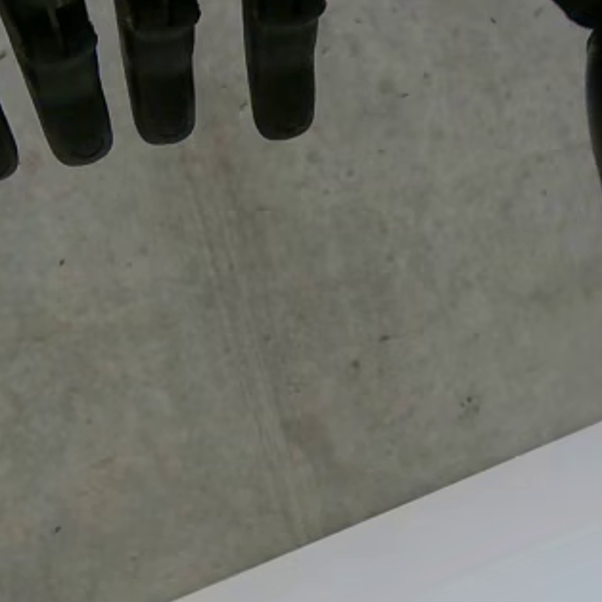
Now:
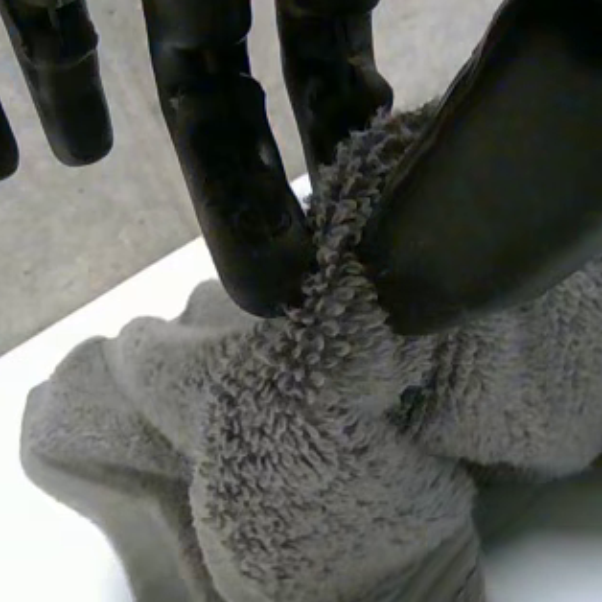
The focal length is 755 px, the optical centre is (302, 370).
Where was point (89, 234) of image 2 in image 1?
[198, 532]
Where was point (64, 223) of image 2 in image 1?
[178, 518]
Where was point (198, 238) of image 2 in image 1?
[298, 550]
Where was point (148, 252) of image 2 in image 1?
[249, 555]
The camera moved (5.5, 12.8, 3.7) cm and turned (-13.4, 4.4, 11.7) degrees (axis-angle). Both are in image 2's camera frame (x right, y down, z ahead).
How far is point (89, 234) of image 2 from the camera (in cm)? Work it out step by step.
Same point in image 1: (198, 532)
Lens distortion: small
Without the rotation = (198, 532) rotated by (13.4, -4.4, -11.7) degrees = (159, 378)
Shift in y = 378 − 234 = 144 px
Pixels from centre = 378 − 370 = 8 px
Depth = (focal length × move down − pixels from centre × move ahead) / shift = (755 × 12.8 − 8 × 3.7) / 144 = (9664 − 29.6) / 144 = 9634.4 / 144 = 66.9 cm
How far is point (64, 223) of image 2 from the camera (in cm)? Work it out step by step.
Same point in image 1: (178, 518)
Lens distortion: small
Without the rotation = (178, 518) rotated by (13.4, -4.4, -11.7) degrees = (136, 369)
Shift in y = 369 − 223 = 146 px
Pixels from centre = 369 − 370 = -1 px
Depth = (focal length × move down − pixels from centre × move ahead) / shift = (755 × 12.8 − (-1) × 3.7) / 146 = (9664 − (-3.7)) / 146 = 9667.7 / 146 = 66.2 cm
